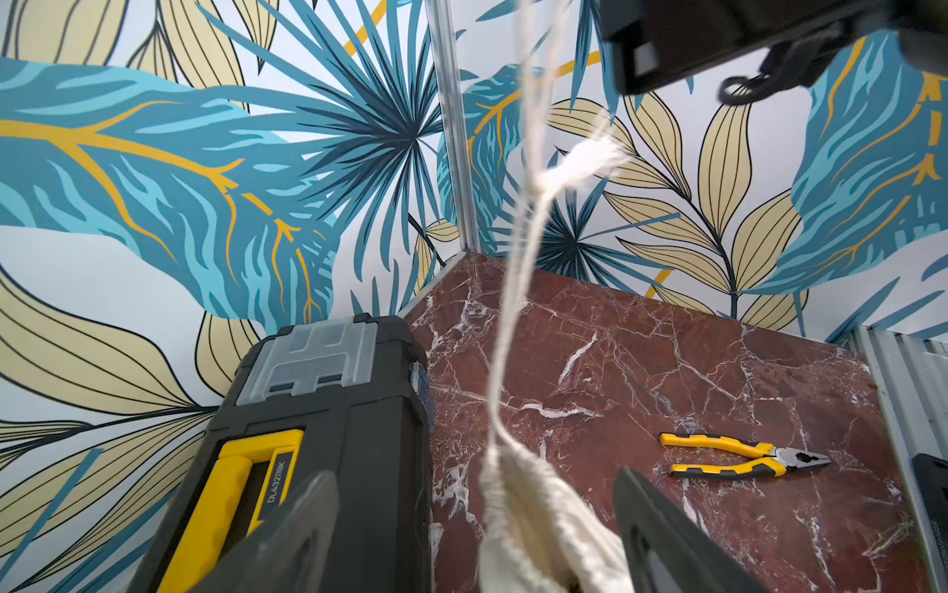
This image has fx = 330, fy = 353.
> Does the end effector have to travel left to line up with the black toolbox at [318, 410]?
yes
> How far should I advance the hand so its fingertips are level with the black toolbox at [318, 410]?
16.5 cm
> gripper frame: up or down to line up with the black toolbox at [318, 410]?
down
